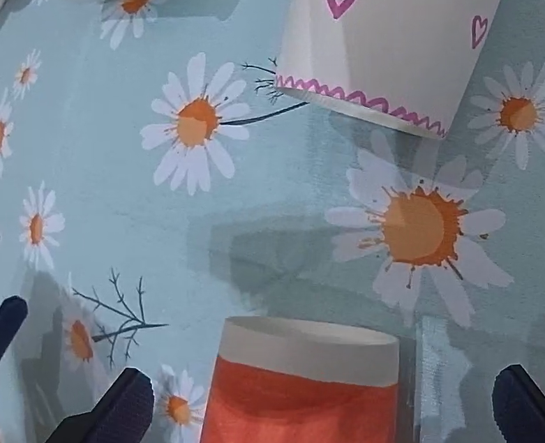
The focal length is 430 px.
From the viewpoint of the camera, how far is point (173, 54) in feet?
0.635

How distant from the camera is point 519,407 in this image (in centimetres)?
8.6

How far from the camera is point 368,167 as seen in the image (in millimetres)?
148

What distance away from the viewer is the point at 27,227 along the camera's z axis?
0.245 meters

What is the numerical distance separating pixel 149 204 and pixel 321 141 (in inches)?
3.39

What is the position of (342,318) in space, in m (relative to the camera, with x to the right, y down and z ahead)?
(0.025, 0.035, 0.150)

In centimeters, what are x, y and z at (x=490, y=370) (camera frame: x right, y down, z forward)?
(7.3, 5.0, 12.5)

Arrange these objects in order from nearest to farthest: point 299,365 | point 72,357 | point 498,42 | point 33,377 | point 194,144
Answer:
point 299,365 < point 498,42 < point 194,144 < point 72,357 < point 33,377

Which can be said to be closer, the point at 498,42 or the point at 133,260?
the point at 498,42

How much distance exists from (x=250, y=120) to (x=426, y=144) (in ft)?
0.231

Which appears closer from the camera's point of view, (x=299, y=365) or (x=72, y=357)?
(x=299, y=365)

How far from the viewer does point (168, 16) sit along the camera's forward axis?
0.649ft

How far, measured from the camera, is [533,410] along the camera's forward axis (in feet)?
0.255

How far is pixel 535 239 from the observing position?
121mm

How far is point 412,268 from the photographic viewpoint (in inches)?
5.48

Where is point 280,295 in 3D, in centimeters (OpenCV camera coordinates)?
(0.3, 2.8, 16.1)

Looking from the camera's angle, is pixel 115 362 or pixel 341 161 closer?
pixel 341 161

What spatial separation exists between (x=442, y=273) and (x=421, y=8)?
85 mm

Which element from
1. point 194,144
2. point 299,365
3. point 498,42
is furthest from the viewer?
point 194,144

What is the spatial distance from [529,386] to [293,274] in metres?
0.094

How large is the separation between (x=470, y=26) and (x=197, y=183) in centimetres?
12.5

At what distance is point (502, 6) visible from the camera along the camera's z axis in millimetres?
127

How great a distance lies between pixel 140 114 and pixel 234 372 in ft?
0.465
